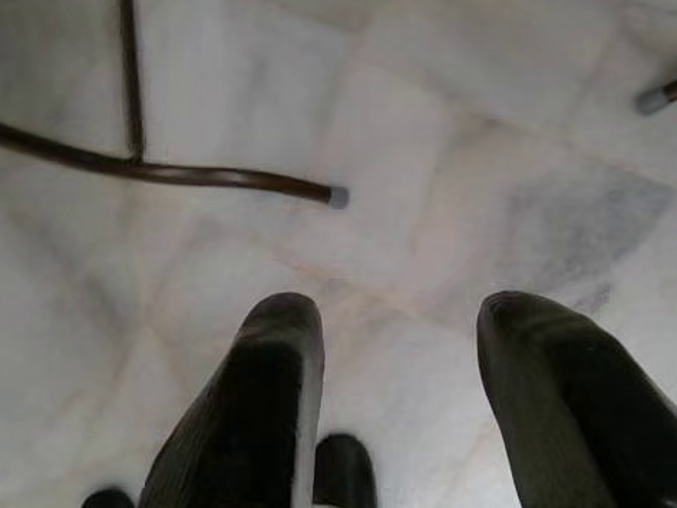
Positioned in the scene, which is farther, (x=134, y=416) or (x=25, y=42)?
(x=25, y=42)

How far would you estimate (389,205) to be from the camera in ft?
2.27

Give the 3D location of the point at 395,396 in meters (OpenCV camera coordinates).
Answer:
(0.062, 0.159, 0.637)

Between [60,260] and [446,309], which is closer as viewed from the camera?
[446,309]

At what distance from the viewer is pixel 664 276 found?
0.64m

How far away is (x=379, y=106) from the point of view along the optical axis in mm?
738

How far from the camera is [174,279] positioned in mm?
703

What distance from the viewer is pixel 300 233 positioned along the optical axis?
69.7cm

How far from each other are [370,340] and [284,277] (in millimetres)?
126

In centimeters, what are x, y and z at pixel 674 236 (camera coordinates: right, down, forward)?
(37.2, -1.9, 64.4)

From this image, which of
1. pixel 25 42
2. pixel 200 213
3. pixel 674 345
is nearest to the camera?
pixel 674 345

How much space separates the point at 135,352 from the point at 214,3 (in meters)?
0.51

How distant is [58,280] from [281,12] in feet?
1.56

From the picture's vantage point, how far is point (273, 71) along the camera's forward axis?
2.576 ft

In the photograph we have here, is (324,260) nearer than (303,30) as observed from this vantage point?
Yes

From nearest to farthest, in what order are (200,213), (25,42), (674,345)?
(674,345) < (200,213) < (25,42)

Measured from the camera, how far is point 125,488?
0.65 meters

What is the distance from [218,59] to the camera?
0.81 metres

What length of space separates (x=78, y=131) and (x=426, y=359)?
575mm

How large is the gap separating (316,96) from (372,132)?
0.09 meters

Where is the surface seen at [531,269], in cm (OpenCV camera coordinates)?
(21.7, 1.8, 65.4)

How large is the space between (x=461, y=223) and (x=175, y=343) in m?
0.37

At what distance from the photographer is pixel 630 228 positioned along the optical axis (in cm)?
65.2
